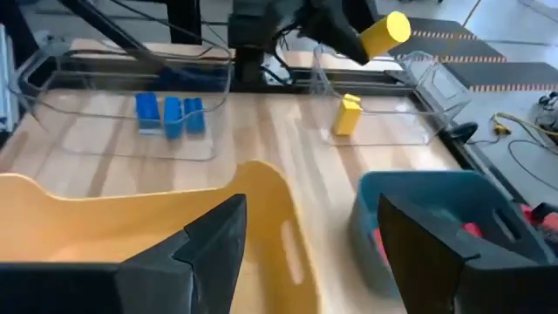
Q1. Suppose you drive the end effector forward by 60 cm. Would you still come up short of the blue block @ (194, 122)?
A1. no

Q2. How far to the side of the end effector does the blue block @ (194, 122) lie? Tell me briefly.
A2. Approximately 15.3 cm left.

Q3. Before approaching the round yellow block @ (388, 33), how far must I move horizontally and vertically to be lined up? Tell me briefly.
A3. Correction is 8.7 cm right and 7.3 cm up.

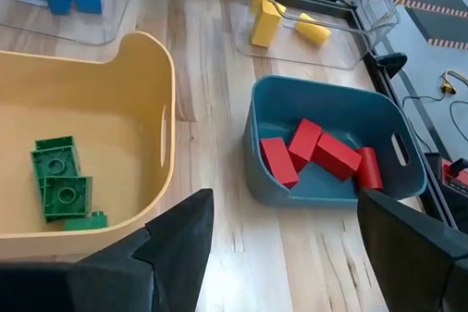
Q4. Suppose you drive the end effector forward by 9.5 cm. Would you still come up short of the yellow tray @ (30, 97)?
A4. yes

Q5. How far to the side of the end effector does the yellow tray lie? Tell me briefly.
A5. Approximately 24.3 cm left.

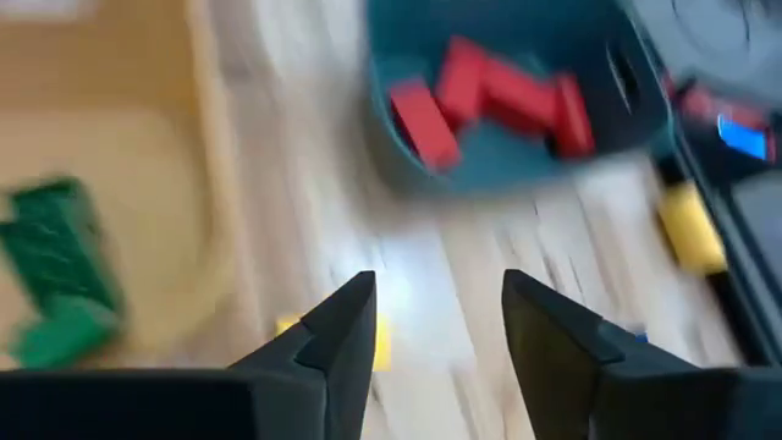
Q6. Suppose you drive the end effector forward by 9 cm. Would you still come up short of the yellow tray @ (113, 99)?
A6. yes

Q7. How far to the side of the end effector does the yellow tray @ (113, 99) lie? Tell me briefly.
A7. Approximately 19.0 cm left.

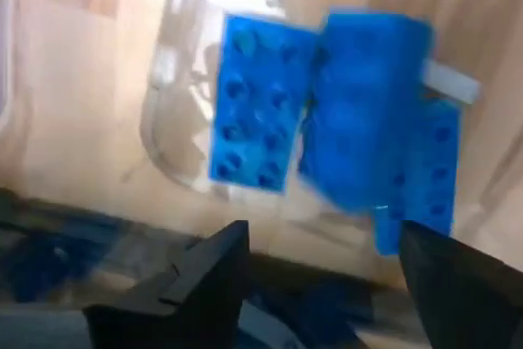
Q8. Suppose you drive the end effector forward by 5 cm. Would you still come up short of the blue studded block @ (424, 204)?
A8. no

Q9. How far to the side of the end effector does the blue studded block @ (424, 204) lie? Tell me briefly.
A9. Approximately 4.5 cm right.

